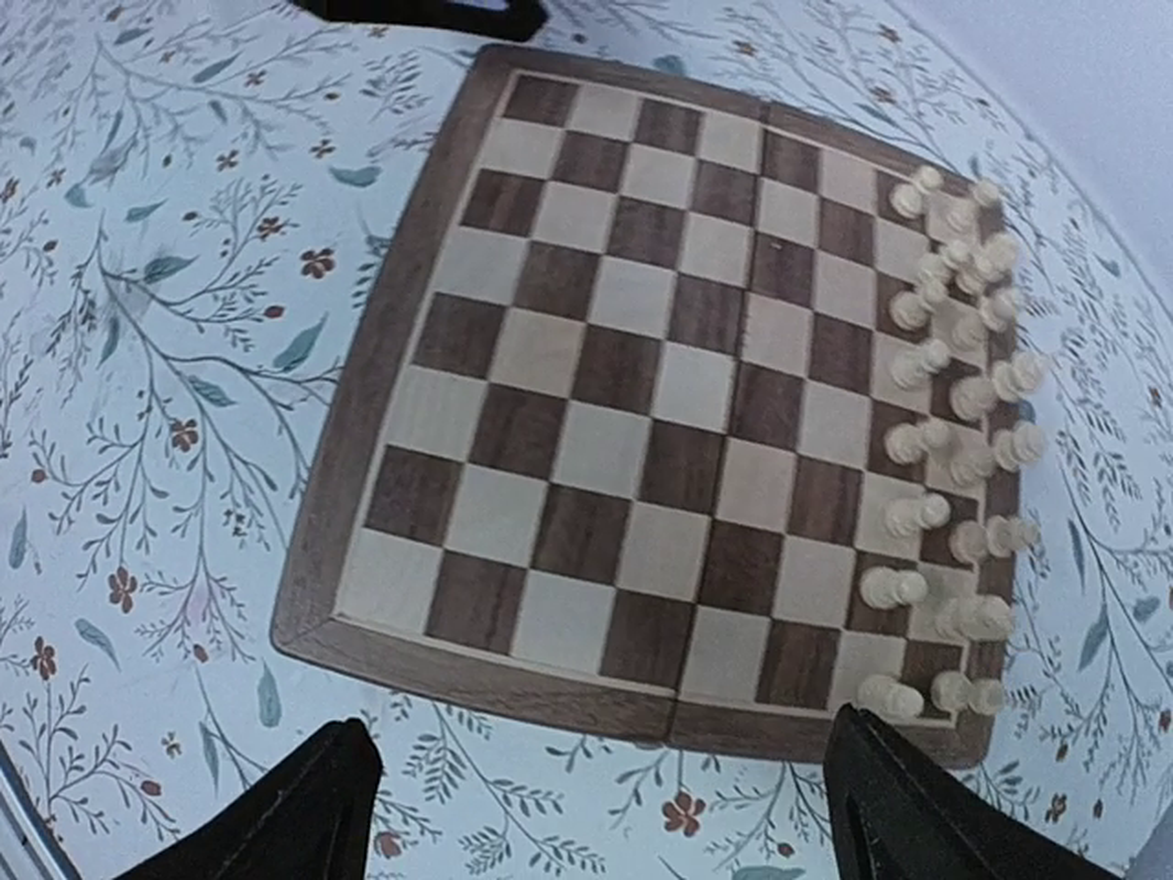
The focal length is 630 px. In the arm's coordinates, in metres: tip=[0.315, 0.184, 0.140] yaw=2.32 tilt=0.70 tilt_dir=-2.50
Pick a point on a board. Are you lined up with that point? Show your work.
Board: pixel (605, 481)
Spot straight below the gripper: (568, 676)
Offset right in the image ≈ 0.014 m
Offset up in the image ≈ 0.066 m
Image right, in the arm's axes = (cos(yaw), sin(yaw)) = (cos(2.32), sin(2.32)) = (-0.681, 0.732)
Image up, in the arm's axes = (-sin(yaw), cos(yaw)) = (-0.732, -0.681)
Move = offset right × image right + offset up × image up = 0.014 × (-0.681, 0.732) + 0.066 × (-0.732, -0.681) = (-0.058, -0.035) m
Goal = tip + move = (0.315, 0.184) + (-0.058, -0.035) = (0.257, 0.149) m
Length of the move = √((-0.058)² + (-0.035)²) = 0.068 m
Lined up (within 0.02 m)? 0.068 ≥ 0.02, so no
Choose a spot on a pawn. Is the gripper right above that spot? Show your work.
Pawn: pixel (886, 587)
Spot straight below the gripper: (568, 676)
Offset right in the image ≈ 0.119 m
Offset up in the image ≈ 0.023 m
Image right, in the arm's axes = (cos(yaw), sin(yaw)) = (cos(2.32), sin(2.32)) = (-0.681, 0.732)
Image up, in the arm's axes = (-sin(yaw), cos(yaw)) = (-0.732, -0.681)
Move = offset right × image right + offset up × image up = 0.119 × (-0.681, 0.732) + 0.023 × (-0.732, -0.681) = (-0.098, 0.071) m
Goal = tip + move = (0.315, 0.184) + (-0.098, 0.071) = (0.217, 0.255) m
Length of the move = √((-0.098)² + 0.071²) = 0.121 m
Lined up (within 0.02 m)? 0.121 ≥ 0.02, so no
